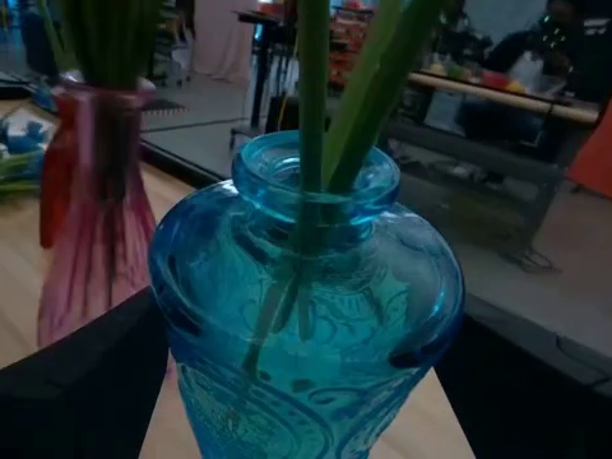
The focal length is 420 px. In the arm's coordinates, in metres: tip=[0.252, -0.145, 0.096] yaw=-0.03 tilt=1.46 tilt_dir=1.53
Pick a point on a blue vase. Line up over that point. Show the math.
Blue vase: at (304, 306)
Where the gripper would land: below the picture
Offset right in the picture ≈ -0.006 m
Offset up in the picture ≈ -0.028 m, after correcting for the viewing angle (in raw pixels, the point is above the landing spot)
Picture right, in the arm's axes = (cos(yaw), sin(yaw)) = (cos(-0.03), sin(-0.03)) = (1.000, -0.030)
Picture up, in the arm's axes = (-sin(yaw), cos(yaw)) = (0.030, 1.000)
Move = offset right · picture right + offset up · picture up = -0.006 · (1.000, -0.030) + (-0.028) · (0.030, 1.000) = (-0.007, -0.028) m
New position = tip + move = (0.252, -0.145) + (-0.007, -0.028) = (0.245, -0.173) m
Distance to move = √((-0.007)² + (-0.028)²) = 0.029 m
Lined up before moving (within 0.02 m)? 0.029 ≥ 0.02, so no
